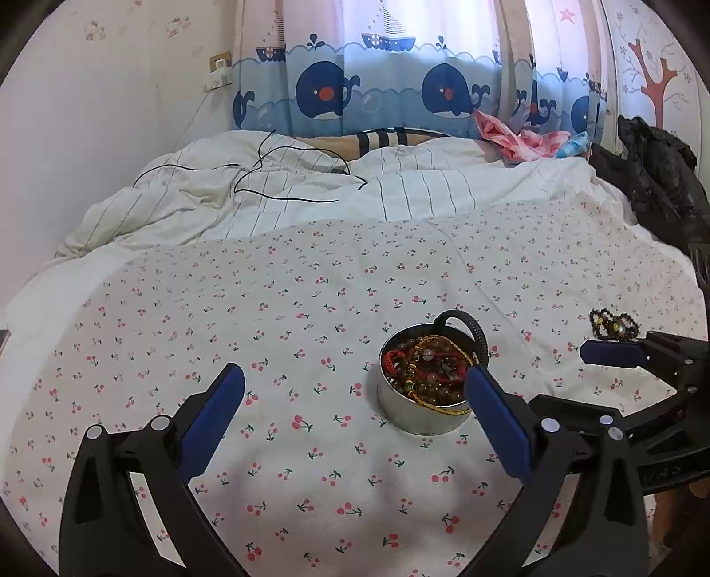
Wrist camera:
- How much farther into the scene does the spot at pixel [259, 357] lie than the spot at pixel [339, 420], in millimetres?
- Approx. 57 millimetres
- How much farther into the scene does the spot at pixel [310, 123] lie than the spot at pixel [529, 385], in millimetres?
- Approx. 644 millimetres
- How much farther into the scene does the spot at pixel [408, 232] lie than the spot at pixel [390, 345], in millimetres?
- Approx. 246 millimetres
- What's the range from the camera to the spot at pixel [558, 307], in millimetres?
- Approx. 296 millimetres
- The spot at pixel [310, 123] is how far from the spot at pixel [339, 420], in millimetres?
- Approx. 978 millimetres
